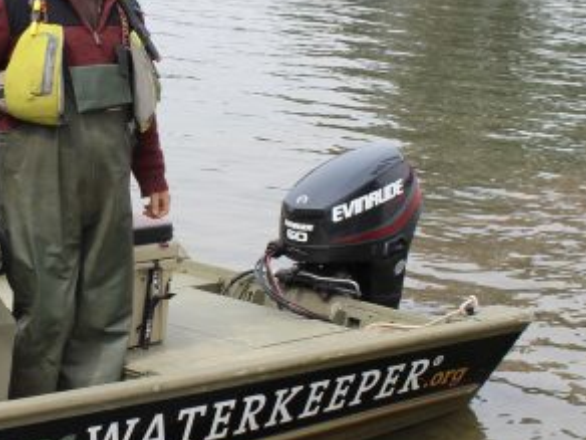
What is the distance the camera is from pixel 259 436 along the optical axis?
6809 millimetres

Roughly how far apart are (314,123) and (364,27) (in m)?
7.07

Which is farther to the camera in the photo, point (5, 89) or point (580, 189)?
point (580, 189)

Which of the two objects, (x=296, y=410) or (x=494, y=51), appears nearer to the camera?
(x=296, y=410)

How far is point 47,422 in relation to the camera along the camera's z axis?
5.70m

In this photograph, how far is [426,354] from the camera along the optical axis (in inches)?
292

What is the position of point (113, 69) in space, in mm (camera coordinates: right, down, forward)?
(-594, -499, 6013)

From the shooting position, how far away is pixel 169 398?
242 inches

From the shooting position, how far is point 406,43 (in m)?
21.0

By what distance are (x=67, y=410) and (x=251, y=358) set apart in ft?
3.67

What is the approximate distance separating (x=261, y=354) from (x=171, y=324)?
22.1 inches

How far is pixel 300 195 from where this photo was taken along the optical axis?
25.9 feet

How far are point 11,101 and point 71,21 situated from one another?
35 cm

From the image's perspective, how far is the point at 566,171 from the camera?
13.9m

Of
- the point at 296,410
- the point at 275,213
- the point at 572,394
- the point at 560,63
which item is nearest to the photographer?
the point at 296,410

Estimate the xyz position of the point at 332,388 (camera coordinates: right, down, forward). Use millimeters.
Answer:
(149, 645, 7005)

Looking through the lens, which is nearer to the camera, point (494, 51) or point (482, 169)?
point (482, 169)

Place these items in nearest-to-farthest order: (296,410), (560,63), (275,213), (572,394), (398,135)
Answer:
1. (296,410)
2. (572,394)
3. (275,213)
4. (398,135)
5. (560,63)

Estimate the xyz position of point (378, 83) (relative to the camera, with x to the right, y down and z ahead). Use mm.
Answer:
(826, -1327, 17829)

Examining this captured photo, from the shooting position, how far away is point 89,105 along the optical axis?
5.92 m

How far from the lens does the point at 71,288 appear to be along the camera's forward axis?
6.18 m

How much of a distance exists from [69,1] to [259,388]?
160cm

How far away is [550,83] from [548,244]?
23.7 ft
